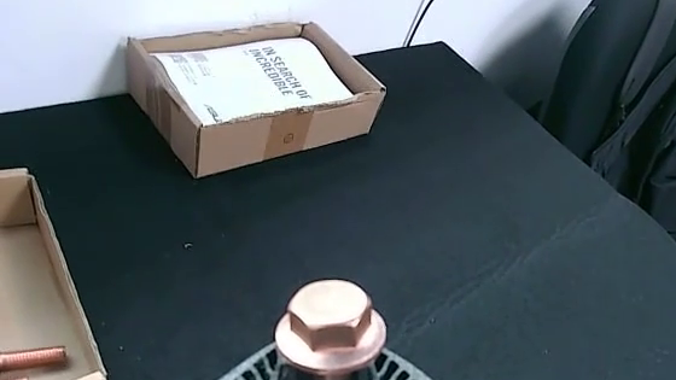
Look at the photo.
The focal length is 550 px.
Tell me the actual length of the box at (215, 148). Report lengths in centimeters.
Approximately 18.7 cm
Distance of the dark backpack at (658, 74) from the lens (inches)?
Approximately 28.6 in
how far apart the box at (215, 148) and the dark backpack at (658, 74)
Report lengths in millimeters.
Approximately 618 mm
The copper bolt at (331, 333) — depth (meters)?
Approximately 0.107 m
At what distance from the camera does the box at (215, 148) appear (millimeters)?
Approximately 382 mm
